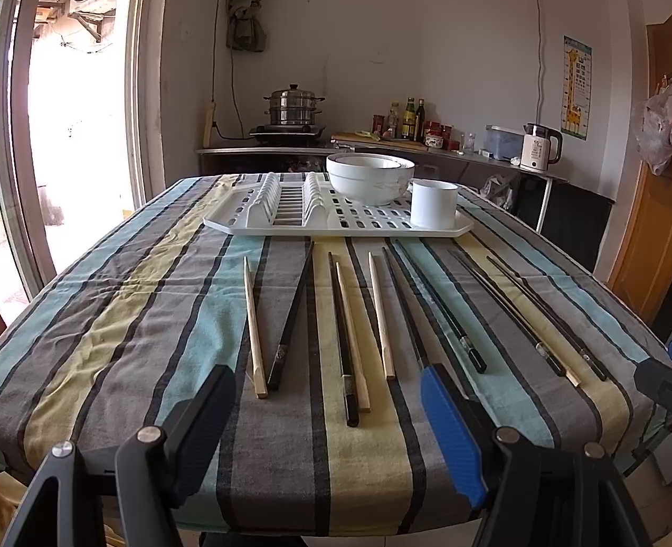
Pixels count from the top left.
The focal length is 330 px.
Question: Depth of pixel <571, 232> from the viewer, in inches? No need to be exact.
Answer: About 65 inches.

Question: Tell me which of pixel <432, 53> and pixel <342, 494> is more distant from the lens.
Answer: Pixel <432, 53>.

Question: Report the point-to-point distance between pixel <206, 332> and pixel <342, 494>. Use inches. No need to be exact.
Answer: About 6 inches.

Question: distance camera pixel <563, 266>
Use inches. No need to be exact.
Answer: About 16 inches.

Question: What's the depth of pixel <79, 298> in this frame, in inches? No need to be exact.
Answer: About 10 inches.

